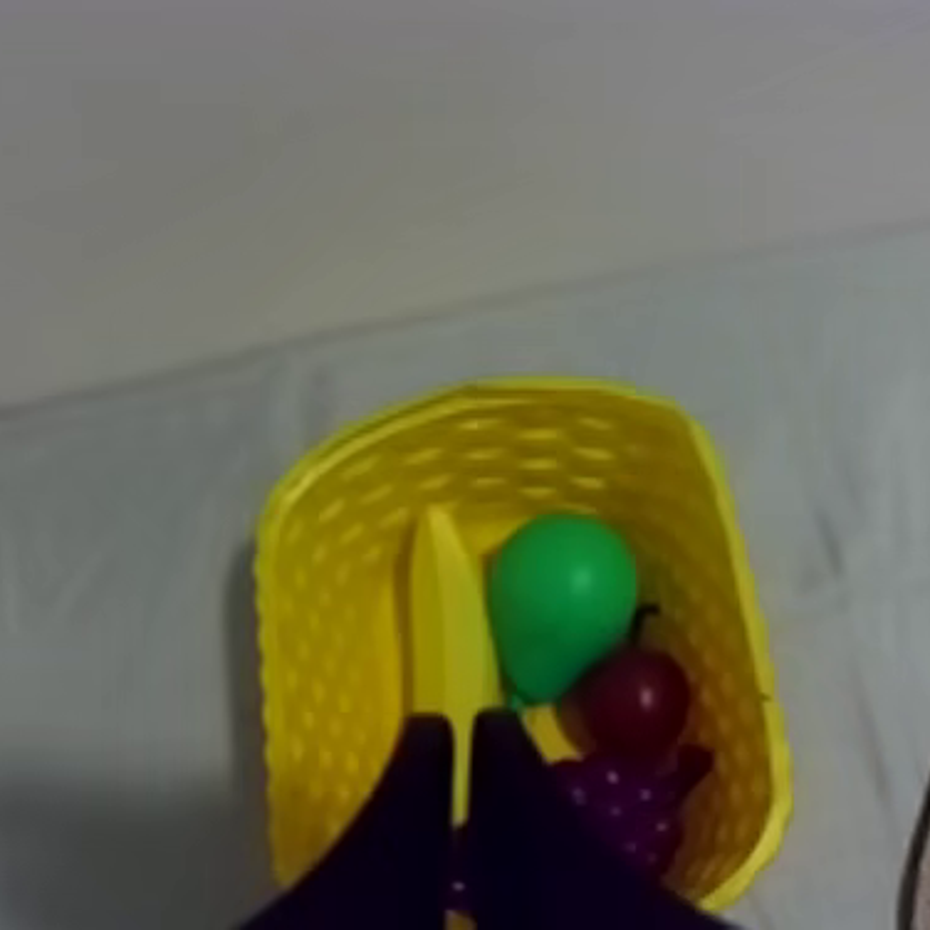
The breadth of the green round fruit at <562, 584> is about 6.5 cm.
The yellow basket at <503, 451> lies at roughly 43.1 cm from the camera.
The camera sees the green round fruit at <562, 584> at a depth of 41.4 cm.
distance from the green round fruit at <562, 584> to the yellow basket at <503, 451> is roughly 6.6 cm
